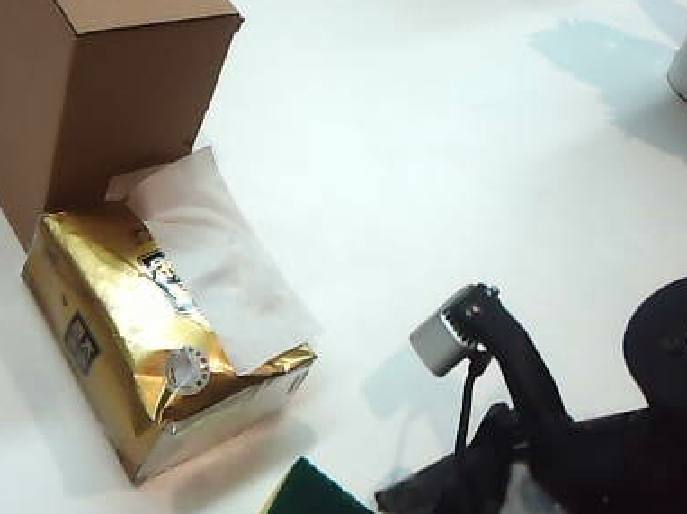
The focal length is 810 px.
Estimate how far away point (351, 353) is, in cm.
51.0
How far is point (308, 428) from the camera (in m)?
0.46
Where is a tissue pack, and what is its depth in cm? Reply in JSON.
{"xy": [164, 390], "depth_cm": 38.3}
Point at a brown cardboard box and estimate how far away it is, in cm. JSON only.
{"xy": [67, 31], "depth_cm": 36.1}
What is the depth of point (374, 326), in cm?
53.3
